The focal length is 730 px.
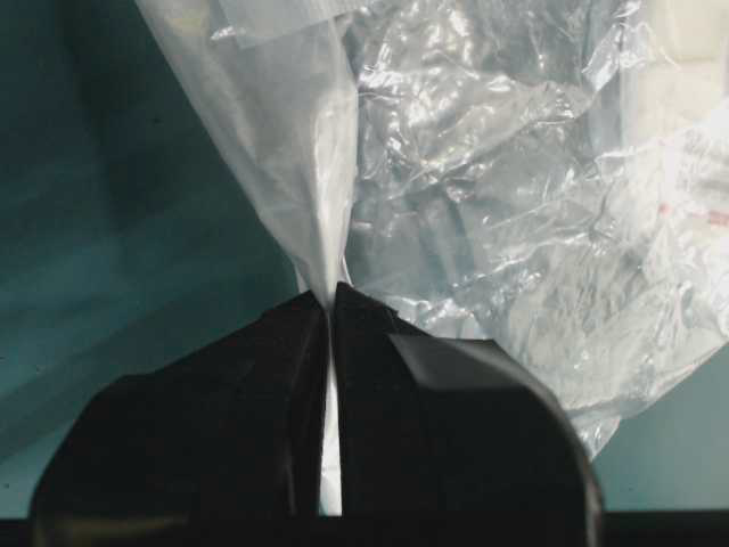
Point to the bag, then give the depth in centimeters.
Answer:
(490, 205), 19.7 centimeters

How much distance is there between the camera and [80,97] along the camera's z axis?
12.5cm

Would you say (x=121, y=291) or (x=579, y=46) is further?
(x=579, y=46)

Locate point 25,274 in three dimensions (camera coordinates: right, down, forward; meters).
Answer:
(-0.056, 0.001, 0.124)

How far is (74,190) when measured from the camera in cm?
12.7

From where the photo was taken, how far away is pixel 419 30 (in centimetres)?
18.0

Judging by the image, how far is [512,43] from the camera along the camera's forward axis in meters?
0.191

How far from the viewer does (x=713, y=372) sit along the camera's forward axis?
289 millimetres

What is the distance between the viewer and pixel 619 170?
21.9 centimetres

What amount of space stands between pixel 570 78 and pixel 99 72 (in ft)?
0.424

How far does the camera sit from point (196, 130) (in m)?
0.141

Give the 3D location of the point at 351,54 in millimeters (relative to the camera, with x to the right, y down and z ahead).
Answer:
(0, -52, 174)

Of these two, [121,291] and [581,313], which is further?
[581,313]

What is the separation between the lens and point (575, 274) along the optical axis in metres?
0.221

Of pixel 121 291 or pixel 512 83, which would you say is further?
pixel 512 83

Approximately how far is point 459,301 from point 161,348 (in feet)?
0.283

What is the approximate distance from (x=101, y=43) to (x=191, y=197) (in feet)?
0.105

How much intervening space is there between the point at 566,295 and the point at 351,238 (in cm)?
7.7
